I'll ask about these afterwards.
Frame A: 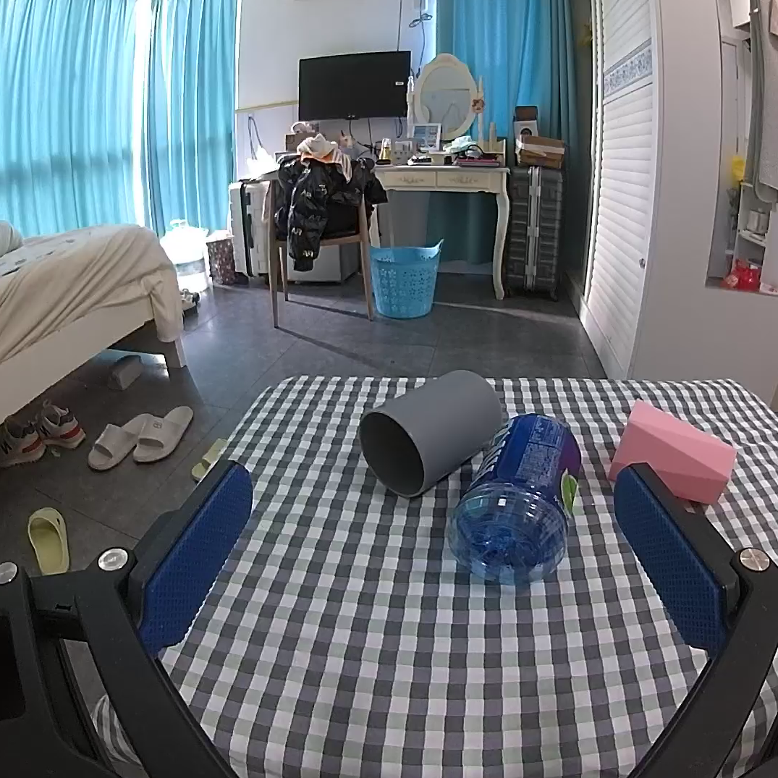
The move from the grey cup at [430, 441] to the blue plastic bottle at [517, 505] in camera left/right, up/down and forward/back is 4.8 cm to the right, 2.1 cm down and 7.0 cm back.
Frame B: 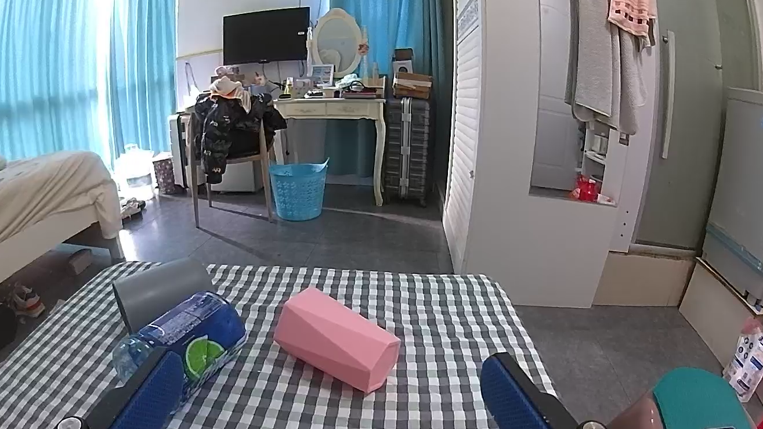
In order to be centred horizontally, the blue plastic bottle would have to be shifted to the right.
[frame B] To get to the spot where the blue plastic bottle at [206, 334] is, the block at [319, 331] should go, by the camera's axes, 9.3 cm to the left, 0.2 cm down and 1.4 cm back.
